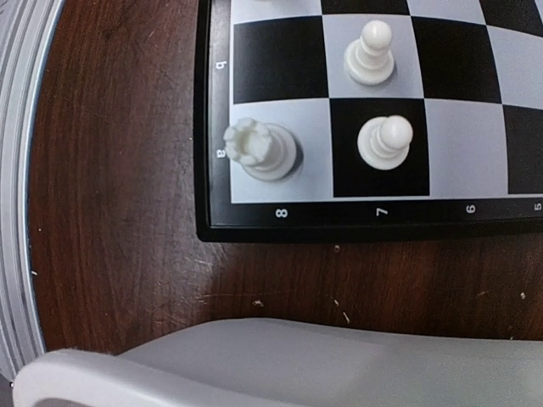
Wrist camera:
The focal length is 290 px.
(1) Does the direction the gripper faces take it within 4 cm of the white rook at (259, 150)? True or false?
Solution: false
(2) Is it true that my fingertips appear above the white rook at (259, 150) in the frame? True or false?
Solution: false
